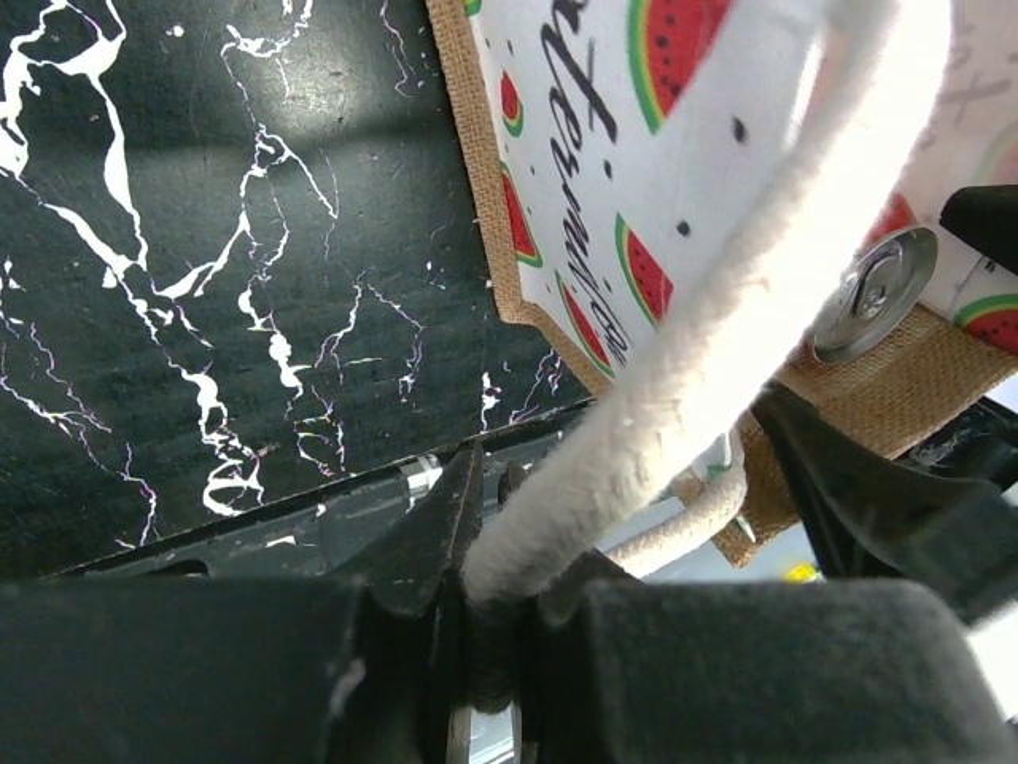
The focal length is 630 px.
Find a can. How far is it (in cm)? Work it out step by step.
Location: (885, 282)
Edges: (834, 362), (919, 225)
Size in pixels = √((919 − 834)² + (362 − 225)²) = 161 px
True size ≈ 5.1 cm
Distance from the camera = focal length × true size / size in pixels = 630 × 5.1 / 161 = 20.0 cm
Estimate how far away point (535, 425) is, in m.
0.37
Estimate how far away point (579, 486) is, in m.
0.06
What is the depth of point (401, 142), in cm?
22.6
